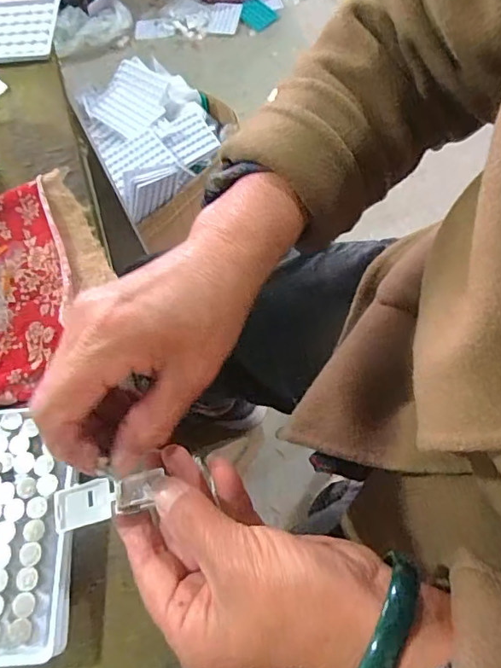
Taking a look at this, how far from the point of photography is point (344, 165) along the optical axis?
266mm

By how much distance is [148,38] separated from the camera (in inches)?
58.98

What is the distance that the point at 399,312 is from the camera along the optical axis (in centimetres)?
34.9

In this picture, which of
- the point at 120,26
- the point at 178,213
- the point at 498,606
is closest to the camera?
the point at 498,606

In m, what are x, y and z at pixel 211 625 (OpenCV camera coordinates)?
(-0.016, 0.124, 0.221)

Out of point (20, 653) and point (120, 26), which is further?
point (120, 26)

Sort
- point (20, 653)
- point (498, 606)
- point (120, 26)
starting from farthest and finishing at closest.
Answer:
point (120, 26)
point (20, 653)
point (498, 606)

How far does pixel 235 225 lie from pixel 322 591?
0.562ft

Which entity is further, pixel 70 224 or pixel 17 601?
pixel 70 224

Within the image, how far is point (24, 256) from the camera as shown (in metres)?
0.360

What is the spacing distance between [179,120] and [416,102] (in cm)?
73.1

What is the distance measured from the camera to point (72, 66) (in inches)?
60.41

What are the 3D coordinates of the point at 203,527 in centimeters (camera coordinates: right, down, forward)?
(-2.1, 8.7, 23.3)

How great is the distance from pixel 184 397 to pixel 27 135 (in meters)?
0.322

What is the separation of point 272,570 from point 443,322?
13.0cm

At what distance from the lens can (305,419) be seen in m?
0.363

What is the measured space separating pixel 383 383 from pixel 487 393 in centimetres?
15.5

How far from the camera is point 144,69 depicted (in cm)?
94.1

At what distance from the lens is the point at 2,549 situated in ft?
0.911

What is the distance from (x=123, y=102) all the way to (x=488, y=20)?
0.838 meters

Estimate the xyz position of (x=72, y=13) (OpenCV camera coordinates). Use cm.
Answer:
(-51.1, -93.1, 139.5)

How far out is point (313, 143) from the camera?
260 millimetres
